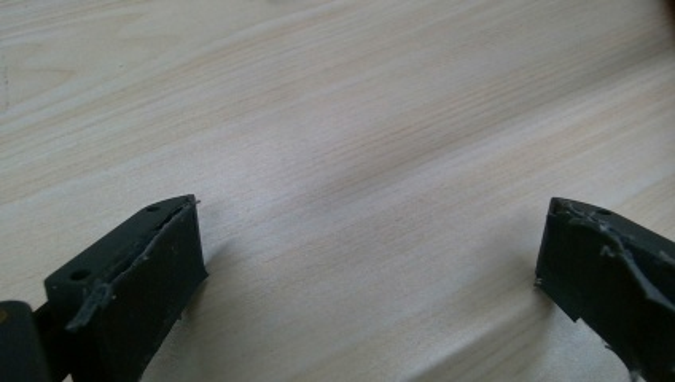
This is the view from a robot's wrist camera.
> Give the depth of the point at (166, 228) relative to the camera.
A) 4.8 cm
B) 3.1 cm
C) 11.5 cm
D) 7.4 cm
D
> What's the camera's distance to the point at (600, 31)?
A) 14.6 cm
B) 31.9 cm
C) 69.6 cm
A
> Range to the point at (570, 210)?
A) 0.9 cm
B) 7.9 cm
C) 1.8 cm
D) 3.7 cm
B
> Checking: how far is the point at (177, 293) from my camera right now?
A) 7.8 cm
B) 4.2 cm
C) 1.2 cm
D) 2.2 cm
A
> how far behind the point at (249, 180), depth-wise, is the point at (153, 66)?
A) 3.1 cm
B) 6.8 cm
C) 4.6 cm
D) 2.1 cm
D
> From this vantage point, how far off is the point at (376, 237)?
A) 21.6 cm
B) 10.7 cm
B
